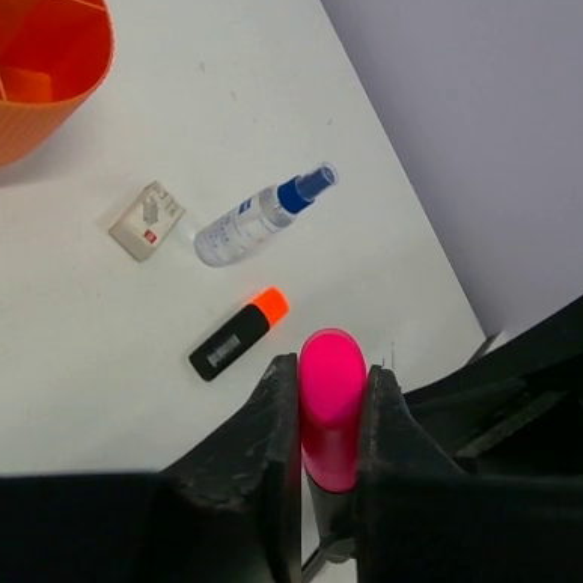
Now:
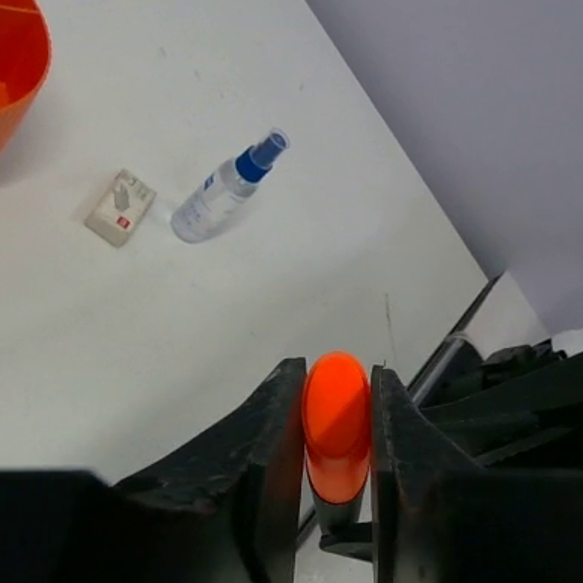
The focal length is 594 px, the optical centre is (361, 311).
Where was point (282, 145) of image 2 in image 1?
[331, 179]
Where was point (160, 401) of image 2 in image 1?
[165, 431]
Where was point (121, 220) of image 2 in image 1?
[148, 234]
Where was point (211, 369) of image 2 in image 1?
[220, 402]
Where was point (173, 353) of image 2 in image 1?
[184, 380]
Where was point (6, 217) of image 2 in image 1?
[30, 215]
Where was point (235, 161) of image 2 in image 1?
[277, 189]
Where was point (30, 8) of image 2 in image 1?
[98, 4]
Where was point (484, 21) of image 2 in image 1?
[513, 85]
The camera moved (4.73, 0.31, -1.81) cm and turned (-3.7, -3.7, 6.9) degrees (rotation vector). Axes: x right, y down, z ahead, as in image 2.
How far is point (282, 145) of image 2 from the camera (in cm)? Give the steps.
Match in image 1: (331, 179)
Lens distortion: small
Without the rotation = (331, 179) rotated by (3.7, 3.7, -6.9) degrees = (351, 141)
Shift in x = 351 − 282 = 69 px
Pixels from centre = 351 − 361 = -10 px
Depth = (focal length × move right − pixels from centre × move ahead) ÷ shift = (594 × 4.73 − (-10) × (-1.81)) ÷ 69 = (2809.62 − 18.1) ÷ 69 = 2791.52 ÷ 69 = 40.5 cm
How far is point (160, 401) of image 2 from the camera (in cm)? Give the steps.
Match in image 1: (165, 431)
Lens distortion: small
Without the rotation = (165, 431) rotated by (3.7, 3.7, -6.9) degrees = (222, 409)
Shift in x = 222 − 160 = 62 px
Pixels from centre = 222 − 361 = -139 px
Depth = (focal length × move right − pixels from centre × move ahead) ÷ shift = (594 × 4.73 − (-139) × (-1.81)) ÷ 62 = (2809.62 − 251.59) ÷ 62 = 2558.03 ÷ 62 = 41.3 cm
